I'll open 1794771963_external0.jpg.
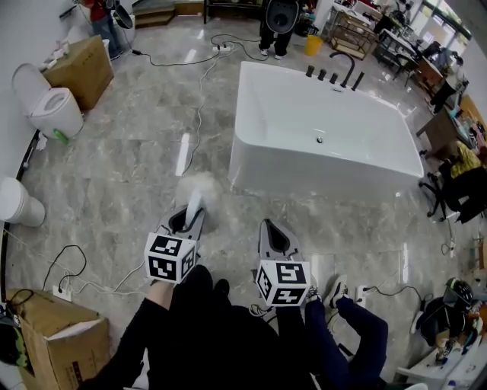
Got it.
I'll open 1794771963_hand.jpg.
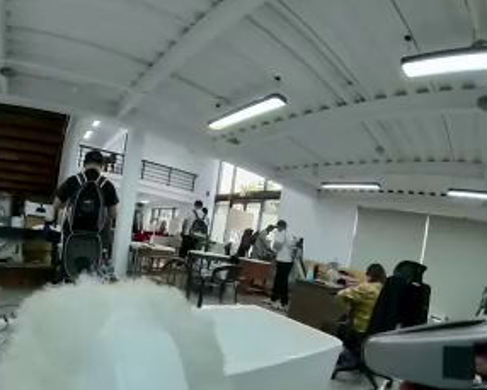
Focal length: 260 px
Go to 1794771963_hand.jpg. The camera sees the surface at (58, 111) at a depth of 10 feet.
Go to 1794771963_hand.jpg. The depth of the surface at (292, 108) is 12 feet.
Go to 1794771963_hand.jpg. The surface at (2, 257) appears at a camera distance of 7 feet.
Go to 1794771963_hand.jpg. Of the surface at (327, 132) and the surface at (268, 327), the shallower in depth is the surface at (268, 327).
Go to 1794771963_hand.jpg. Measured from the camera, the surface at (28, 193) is 13 feet away.
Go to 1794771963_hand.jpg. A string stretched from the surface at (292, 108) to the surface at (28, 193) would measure 15 feet.
